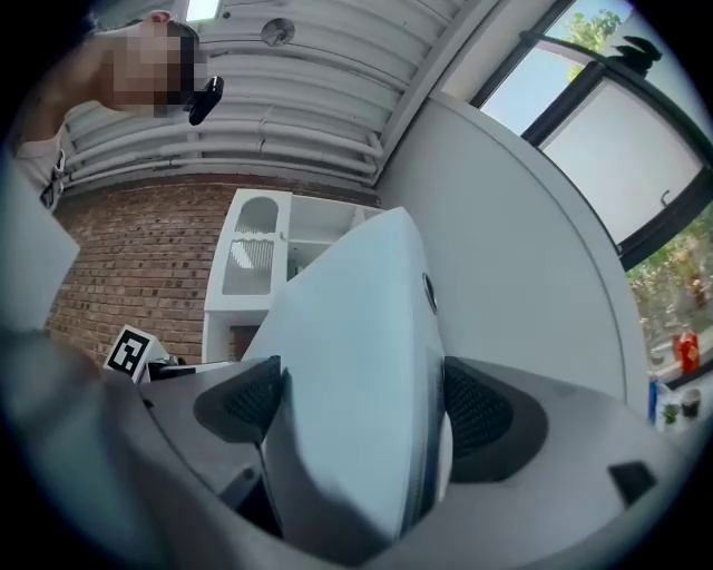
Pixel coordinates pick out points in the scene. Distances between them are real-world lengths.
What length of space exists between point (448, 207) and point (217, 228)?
4.957 feet

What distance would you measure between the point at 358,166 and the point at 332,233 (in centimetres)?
72.7

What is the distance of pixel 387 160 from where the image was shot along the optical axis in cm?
158.5

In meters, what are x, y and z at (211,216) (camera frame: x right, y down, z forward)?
(-1.050, -0.465, 0.934)

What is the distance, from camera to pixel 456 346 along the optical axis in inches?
31.78

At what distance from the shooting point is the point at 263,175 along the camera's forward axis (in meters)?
1.283

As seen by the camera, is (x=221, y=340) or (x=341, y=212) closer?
(x=221, y=340)

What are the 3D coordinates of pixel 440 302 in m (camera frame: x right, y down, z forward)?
(0.493, 0.125, 0.938)

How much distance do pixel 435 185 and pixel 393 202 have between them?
1.688 feet

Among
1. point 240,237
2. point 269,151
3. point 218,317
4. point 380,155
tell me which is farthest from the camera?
point 380,155

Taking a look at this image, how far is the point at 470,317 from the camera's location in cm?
75.3

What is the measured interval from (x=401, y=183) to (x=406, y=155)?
27.7 centimetres

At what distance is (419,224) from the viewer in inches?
45.43

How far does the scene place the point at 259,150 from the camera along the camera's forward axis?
102.1cm

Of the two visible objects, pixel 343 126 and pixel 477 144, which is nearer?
pixel 477 144

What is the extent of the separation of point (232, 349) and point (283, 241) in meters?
0.607

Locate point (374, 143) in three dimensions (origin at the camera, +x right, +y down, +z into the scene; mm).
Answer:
(160, -1300, 1315)

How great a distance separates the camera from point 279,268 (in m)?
0.638

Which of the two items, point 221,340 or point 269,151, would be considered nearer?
point 221,340

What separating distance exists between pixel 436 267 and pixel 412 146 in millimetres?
1109

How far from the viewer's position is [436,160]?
978 mm

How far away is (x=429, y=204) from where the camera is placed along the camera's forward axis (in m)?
1.062

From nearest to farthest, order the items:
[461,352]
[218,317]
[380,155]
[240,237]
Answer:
[218,317]
[240,237]
[461,352]
[380,155]
